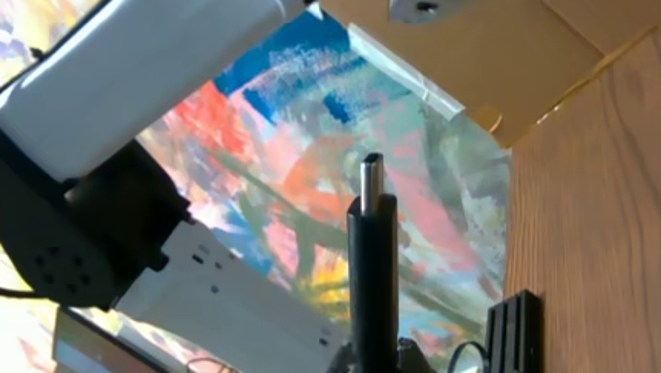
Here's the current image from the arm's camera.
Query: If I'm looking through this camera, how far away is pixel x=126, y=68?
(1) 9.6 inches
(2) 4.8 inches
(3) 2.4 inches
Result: (1) 9.6 inches
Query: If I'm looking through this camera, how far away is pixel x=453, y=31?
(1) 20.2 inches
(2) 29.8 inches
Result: (2) 29.8 inches
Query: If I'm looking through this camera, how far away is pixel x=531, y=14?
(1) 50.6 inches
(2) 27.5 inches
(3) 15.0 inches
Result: (2) 27.5 inches
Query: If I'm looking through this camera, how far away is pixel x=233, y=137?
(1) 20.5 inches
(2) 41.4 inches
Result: (2) 41.4 inches
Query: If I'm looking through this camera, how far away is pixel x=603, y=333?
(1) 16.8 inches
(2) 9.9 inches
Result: (1) 16.8 inches
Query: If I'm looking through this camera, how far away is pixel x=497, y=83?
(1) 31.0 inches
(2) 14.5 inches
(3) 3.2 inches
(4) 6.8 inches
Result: (1) 31.0 inches
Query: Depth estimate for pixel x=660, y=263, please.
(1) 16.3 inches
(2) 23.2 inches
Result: (1) 16.3 inches
